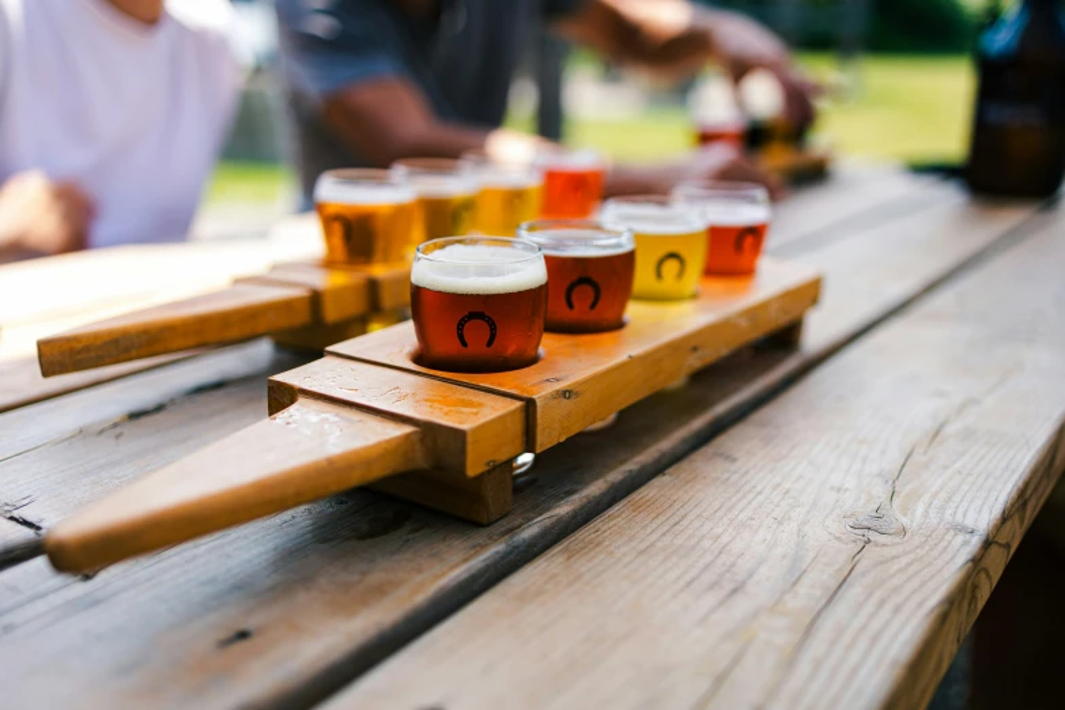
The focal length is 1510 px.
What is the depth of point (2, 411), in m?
0.784
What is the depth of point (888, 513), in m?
0.699
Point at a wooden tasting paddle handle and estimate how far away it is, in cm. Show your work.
Location: (238, 482)
Endpoints: (45, 550), (415, 427)
Span in the image = sqrt((415 - 45)**2 + (550 - 427)**2) = 390 px
Physical span ~ 15.5 cm
Depth = focal length * physical span / span in the image = 1510 * 15.5 / 390 = 60.0 cm
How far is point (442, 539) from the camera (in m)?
0.660
